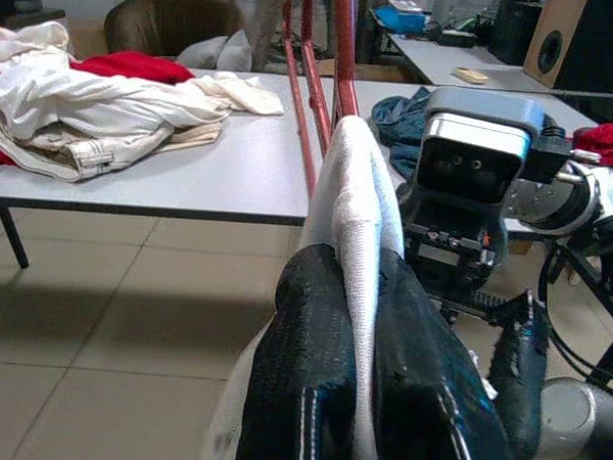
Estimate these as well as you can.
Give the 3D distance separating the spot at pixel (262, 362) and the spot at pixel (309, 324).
My estimate is 0.9 centimeters.
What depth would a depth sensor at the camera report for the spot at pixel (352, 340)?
I'd estimate 6.3 centimeters.
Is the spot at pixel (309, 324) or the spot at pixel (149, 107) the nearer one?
That would be the spot at pixel (309, 324).
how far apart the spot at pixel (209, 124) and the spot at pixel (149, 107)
Roughly 12.5 centimeters.
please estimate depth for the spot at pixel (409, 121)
Looks like 74.5 centimeters.
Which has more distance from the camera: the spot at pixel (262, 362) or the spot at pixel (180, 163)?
The spot at pixel (180, 163), by depth.
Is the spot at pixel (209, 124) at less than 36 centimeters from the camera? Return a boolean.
False
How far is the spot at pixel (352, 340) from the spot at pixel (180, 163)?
Estimated: 64.0 centimeters.
